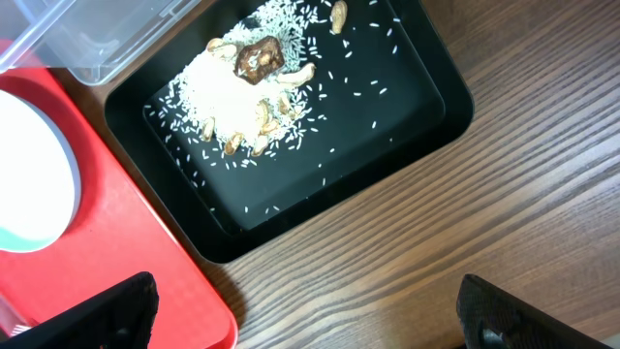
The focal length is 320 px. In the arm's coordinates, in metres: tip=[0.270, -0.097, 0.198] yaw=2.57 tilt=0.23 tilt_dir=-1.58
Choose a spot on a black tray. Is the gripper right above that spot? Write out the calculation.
Black tray: pixel (420, 112)
Where the gripper would land: (335, 160)
Error right in the image ≈ 0.073 m
Error up in the image ≈ 0.043 m
Image right, in the arm's axes = (cos(yaw), sin(yaw)) = (cos(2.57), sin(2.57)) = (-0.841, 0.541)
Image up, in the arm's axes = (-sin(yaw), cos(yaw)) = (-0.541, -0.841)
Move = error right × image right + error up × image up = 0.073 × (-0.841, 0.541) + 0.043 × (-0.541, -0.841) = (-0.085, 0.003) m
Target = tip + move = (0.270, -0.097) + (-0.085, 0.003) = (0.185, -0.094) m
Distance to move = √((-0.085)² + 0.003²) = 0.085 m
Lined up (within 0.02 m)? 0.085 ≥ 0.02, so no
